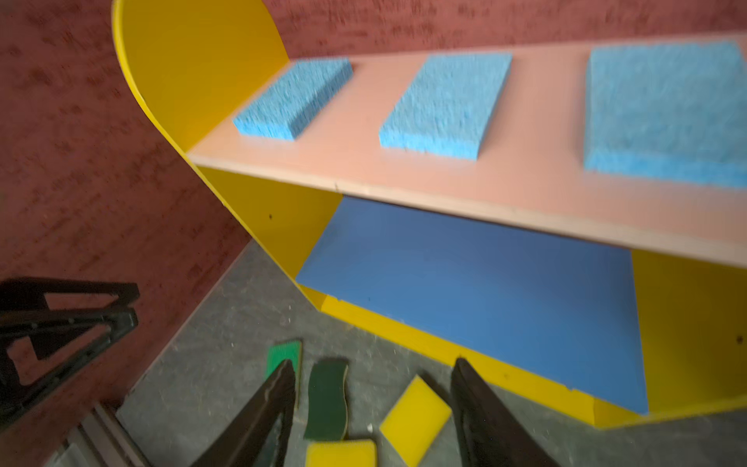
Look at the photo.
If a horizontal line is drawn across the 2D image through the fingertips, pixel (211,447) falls below it.
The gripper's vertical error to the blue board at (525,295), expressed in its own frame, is 15.8 cm down.
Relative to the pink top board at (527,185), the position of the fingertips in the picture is lower.
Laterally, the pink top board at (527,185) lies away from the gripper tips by 9.4 cm to the right.
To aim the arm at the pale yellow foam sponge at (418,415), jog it 7.7 cm to the right and 34.3 cm down.
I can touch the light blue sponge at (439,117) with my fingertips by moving 5.0 cm to the right, 7.0 cm up and 14.4 cm forward.
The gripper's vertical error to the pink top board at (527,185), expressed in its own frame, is 3.9 cm up.
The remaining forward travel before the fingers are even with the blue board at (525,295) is 23.3 cm.
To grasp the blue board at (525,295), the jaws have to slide right.
